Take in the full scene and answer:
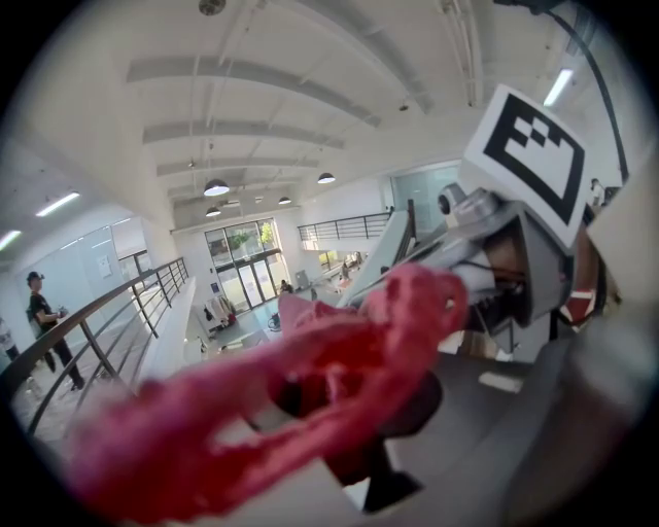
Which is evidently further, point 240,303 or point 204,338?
point 240,303

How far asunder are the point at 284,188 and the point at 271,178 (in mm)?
1317

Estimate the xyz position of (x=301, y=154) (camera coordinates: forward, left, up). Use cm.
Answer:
(470.3, 105.5, 347.1)

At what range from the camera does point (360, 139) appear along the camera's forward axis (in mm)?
4123

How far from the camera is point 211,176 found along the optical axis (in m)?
3.878

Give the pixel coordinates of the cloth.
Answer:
[308,380]

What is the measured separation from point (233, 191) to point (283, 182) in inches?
84.73

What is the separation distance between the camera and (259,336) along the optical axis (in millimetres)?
4014

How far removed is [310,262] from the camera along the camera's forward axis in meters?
8.822

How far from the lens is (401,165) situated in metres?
3.663

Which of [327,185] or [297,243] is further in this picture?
[297,243]

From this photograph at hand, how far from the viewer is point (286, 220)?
769.4 cm

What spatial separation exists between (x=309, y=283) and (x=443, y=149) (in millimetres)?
8335

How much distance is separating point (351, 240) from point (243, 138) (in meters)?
4.702

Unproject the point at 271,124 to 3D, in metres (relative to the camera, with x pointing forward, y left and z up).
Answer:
(2.760, 1.388, 3.026)

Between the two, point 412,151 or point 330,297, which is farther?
point 330,297

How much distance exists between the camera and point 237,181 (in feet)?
16.213

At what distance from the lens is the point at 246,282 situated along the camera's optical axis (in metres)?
6.765
